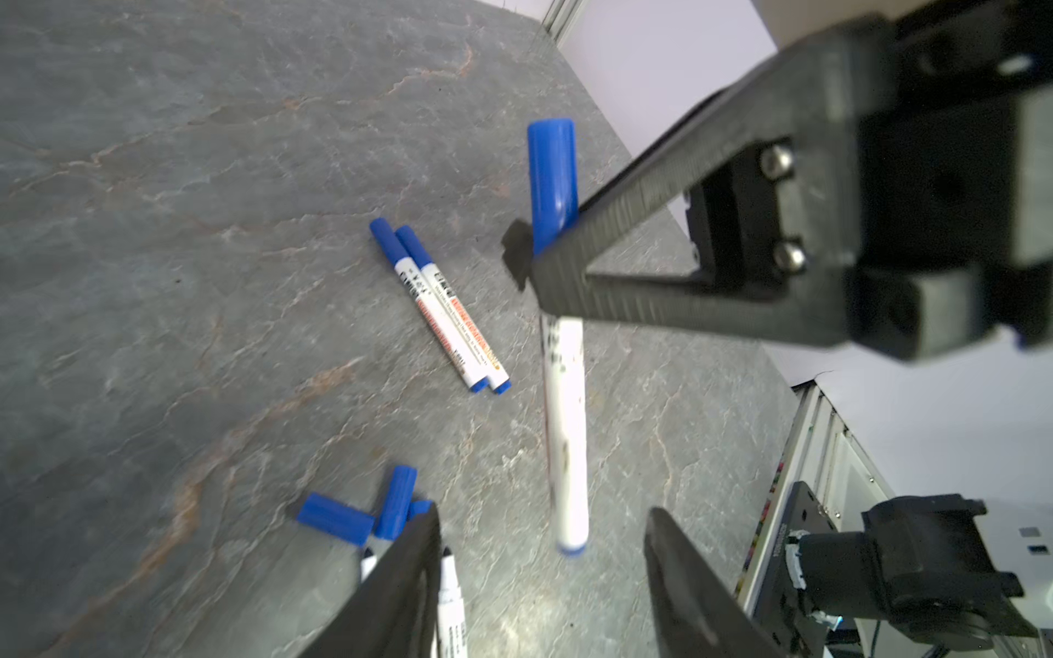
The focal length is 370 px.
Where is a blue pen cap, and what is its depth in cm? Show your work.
Location: (550, 135)
Edges: (530, 187), (576, 185)
Size in pixels = √((576 − 530)² + (187 − 185)²) = 46 px
Real size ≈ 1.2 cm
Depth = focal length × real size ÷ size in pixels = 370 × 1.2 ÷ 46 = 9.7 cm
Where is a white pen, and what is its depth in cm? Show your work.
Location: (484, 355)
Edges: (403, 226), (505, 390)
Size in pixels = √((505 − 403)² + (390 − 226)²) = 193 px
Real size ≈ 13.5 cm
Depth = focal length × real size ÷ size in pixels = 370 × 13.5 ÷ 193 = 25.9 cm
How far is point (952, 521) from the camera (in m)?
0.27
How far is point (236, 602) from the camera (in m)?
0.16
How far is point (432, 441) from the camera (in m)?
0.23
